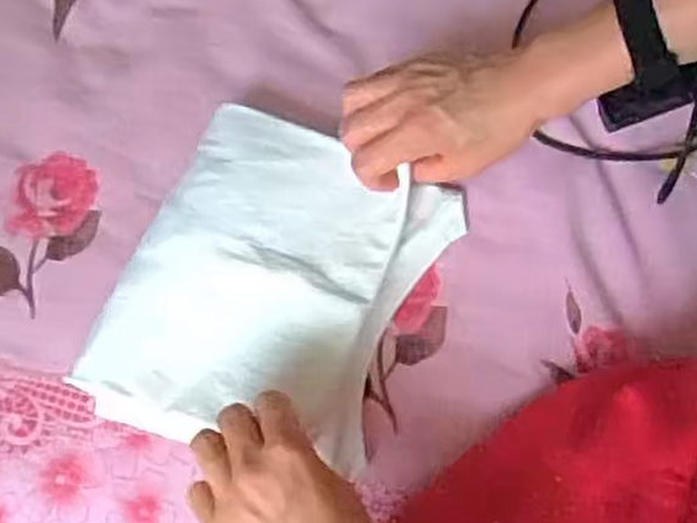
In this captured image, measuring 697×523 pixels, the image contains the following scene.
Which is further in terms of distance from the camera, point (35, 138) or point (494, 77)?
point (35, 138)

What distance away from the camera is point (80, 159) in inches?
26.09

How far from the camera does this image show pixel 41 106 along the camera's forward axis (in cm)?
68.8

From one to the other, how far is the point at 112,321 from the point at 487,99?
0.937 ft

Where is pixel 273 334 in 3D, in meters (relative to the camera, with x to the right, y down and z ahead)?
(-0.051, 0.050, 0.566)

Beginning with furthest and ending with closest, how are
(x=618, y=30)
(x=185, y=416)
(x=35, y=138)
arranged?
(x=35, y=138)
(x=185, y=416)
(x=618, y=30)

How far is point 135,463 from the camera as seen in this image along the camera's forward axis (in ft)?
1.83

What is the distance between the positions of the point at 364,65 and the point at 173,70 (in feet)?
0.52

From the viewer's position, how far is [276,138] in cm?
60.5

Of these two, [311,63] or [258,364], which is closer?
[258,364]

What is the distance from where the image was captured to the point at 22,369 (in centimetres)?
59.1

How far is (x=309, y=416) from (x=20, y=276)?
243 millimetres

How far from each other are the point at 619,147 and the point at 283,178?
0.820 feet

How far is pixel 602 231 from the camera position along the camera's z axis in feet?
1.94

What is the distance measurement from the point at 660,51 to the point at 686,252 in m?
0.17

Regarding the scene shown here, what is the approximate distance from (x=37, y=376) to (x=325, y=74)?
31.7cm

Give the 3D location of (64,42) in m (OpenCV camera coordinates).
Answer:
(-0.239, -0.185, 0.711)

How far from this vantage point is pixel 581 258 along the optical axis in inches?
23.10

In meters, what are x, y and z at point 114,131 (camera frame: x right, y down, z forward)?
(-0.186, -0.104, 0.669)

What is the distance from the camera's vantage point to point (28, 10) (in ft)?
2.39

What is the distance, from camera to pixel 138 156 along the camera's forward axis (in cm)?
65.9

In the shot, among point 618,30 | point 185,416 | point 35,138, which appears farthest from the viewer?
point 35,138

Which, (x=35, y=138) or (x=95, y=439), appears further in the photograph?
(x=35, y=138)
